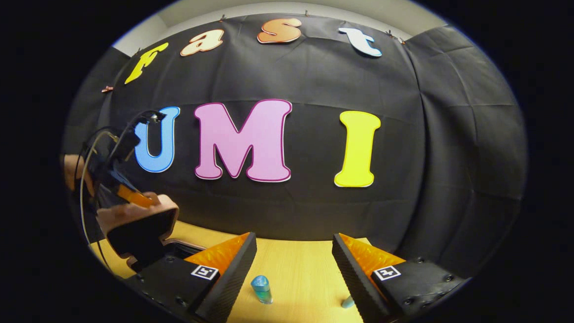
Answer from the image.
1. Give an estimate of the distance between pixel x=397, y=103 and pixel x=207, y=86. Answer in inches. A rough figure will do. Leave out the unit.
30
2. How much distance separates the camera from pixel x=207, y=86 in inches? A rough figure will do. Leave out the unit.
19
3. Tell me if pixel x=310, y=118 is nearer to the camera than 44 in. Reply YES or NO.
YES
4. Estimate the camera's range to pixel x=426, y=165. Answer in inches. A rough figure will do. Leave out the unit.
20
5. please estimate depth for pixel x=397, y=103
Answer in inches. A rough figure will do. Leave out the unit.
20
